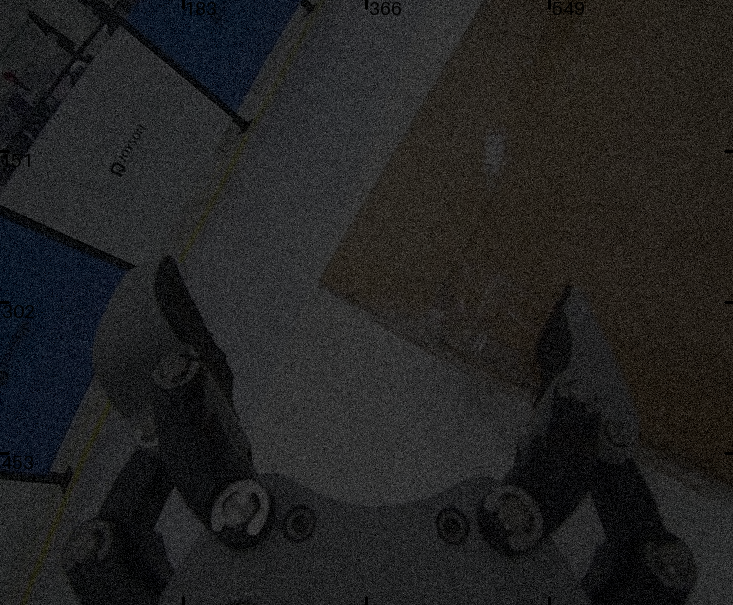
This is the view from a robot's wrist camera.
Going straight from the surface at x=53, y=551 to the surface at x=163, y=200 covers 2.29 meters.
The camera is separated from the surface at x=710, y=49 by 0.15 meters.
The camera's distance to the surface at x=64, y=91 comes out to 2.24 meters.
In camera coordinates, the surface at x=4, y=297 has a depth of 2.04 meters.
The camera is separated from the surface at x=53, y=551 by 2.08 meters.
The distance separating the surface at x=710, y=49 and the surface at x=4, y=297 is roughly 2.96 meters.
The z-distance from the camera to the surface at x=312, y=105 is 2.37 meters.
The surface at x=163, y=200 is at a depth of 2.59 meters.
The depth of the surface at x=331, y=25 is 2.81 meters.
